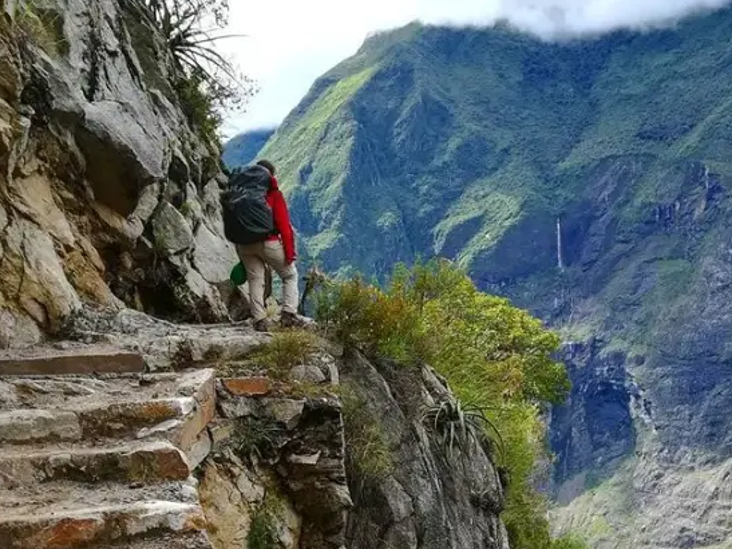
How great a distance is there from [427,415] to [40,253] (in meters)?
4.92

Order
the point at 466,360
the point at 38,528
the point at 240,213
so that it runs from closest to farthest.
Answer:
the point at 38,528 < the point at 240,213 < the point at 466,360

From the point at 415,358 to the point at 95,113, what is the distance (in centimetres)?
508

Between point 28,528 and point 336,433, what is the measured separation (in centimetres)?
324

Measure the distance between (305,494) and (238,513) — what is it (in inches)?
35.7

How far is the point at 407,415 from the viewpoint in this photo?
10.6 metres

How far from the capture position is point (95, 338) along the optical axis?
30.0ft

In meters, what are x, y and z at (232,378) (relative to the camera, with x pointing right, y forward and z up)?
(-1.07, 7.24, -0.83)

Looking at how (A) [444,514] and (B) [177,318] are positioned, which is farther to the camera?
(B) [177,318]

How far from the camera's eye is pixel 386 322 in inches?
415

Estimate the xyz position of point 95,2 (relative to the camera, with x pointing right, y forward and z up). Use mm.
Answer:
(-3988, 13227, 4022)

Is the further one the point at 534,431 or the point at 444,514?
the point at 534,431

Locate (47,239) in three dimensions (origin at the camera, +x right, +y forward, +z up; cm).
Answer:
(-350, 995, 39)

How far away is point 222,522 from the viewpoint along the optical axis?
6264 millimetres

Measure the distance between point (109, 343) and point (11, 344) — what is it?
93 centimetres

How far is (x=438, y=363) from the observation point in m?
13.1

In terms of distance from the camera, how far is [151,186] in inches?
503

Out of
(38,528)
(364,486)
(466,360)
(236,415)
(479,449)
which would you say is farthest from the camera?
(466,360)

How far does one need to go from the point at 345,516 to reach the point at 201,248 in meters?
7.93

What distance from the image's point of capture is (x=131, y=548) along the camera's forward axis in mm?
4597

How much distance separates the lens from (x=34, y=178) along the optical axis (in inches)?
405

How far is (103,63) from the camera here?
12.7m

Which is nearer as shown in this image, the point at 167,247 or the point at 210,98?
the point at 167,247
